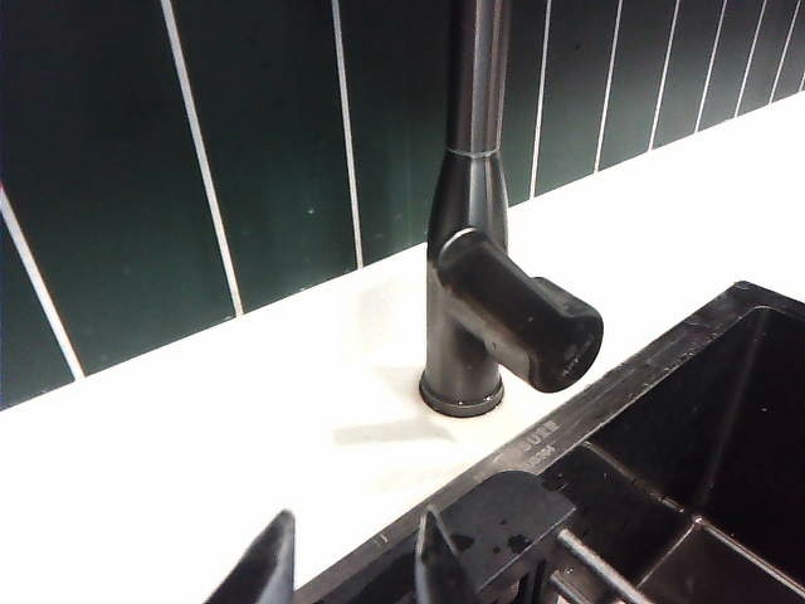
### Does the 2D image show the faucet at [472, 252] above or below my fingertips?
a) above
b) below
a)

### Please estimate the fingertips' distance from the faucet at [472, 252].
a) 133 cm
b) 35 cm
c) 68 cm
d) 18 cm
d)

